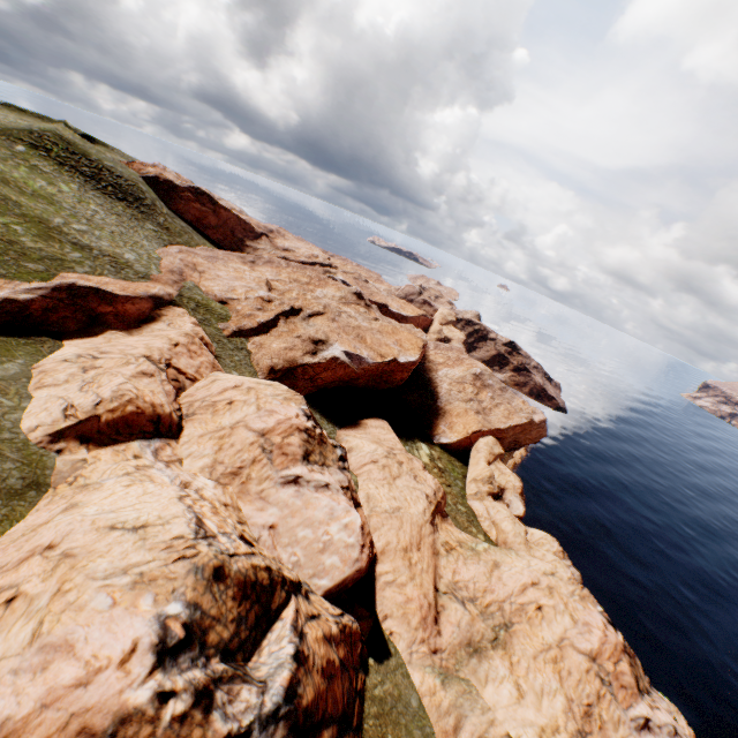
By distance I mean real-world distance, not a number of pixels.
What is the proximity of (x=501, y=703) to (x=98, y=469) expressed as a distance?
25.1m

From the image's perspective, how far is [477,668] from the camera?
22359mm

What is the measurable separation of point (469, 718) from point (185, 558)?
17.1 metres

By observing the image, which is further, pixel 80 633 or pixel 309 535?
pixel 309 535

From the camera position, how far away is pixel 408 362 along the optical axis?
51.1 meters

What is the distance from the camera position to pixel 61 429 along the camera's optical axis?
18562 millimetres

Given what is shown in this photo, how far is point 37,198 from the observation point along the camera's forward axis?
37719mm

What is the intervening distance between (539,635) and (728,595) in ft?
159

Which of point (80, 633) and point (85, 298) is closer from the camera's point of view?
point (80, 633)

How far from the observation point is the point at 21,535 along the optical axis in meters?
13.8

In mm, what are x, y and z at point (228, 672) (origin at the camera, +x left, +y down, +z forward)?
(4096, 8884, 10789)

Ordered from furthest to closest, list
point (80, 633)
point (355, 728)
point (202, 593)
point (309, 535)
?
point (309, 535), point (355, 728), point (202, 593), point (80, 633)

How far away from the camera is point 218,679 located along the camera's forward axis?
34.3 feet

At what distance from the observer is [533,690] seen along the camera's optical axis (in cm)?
2183

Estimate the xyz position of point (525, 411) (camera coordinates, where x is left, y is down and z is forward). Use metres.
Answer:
(-26.29, 7.08, 62.09)

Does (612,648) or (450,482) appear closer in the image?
(612,648)

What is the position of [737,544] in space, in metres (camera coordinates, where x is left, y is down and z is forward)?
(-65.15, 31.10, 65.25)

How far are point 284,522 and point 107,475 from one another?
9.09m

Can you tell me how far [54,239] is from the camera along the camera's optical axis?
33.8m

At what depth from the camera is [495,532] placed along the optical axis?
131 ft

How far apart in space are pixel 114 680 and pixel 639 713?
29.2 m

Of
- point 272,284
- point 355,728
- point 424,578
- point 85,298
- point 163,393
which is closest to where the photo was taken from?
point 355,728

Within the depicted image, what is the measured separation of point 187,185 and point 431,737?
7883 centimetres
